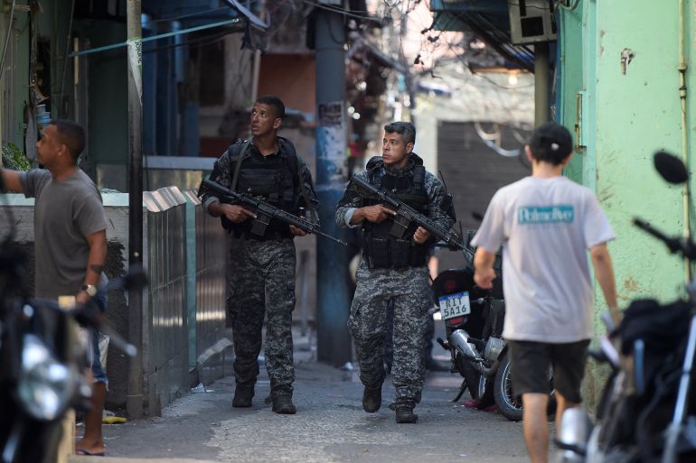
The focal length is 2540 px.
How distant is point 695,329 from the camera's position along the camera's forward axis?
9250 millimetres

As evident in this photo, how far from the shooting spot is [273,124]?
56.0ft

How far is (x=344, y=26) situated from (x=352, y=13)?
1082 mm

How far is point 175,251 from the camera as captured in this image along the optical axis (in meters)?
17.6

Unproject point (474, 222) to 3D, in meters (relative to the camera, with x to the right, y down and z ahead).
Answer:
(3.09, -0.22, 61.81)

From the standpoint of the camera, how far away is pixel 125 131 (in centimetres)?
2855

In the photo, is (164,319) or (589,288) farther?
(164,319)

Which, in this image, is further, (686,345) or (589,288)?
(589,288)

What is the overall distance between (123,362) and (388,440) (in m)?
1.76

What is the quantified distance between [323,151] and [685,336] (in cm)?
1624

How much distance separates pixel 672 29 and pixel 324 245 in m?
11.1

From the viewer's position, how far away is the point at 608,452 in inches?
365

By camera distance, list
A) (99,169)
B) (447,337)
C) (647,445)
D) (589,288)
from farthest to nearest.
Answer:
(99,169)
(447,337)
(589,288)
(647,445)

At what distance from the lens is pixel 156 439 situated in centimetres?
1477

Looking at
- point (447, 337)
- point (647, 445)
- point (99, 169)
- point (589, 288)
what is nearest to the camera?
point (647, 445)

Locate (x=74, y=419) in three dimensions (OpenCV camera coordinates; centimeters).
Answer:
(-139, 96, 1294)

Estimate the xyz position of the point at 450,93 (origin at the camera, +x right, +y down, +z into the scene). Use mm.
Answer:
(2231, -3007, 55187)

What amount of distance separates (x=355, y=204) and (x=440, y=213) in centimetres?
58

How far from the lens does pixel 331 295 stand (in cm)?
2609

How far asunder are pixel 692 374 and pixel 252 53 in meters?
31.0

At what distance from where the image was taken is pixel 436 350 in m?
31.9

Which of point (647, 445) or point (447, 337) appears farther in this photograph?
point (447, 337)

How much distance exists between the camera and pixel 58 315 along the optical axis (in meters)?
9.59
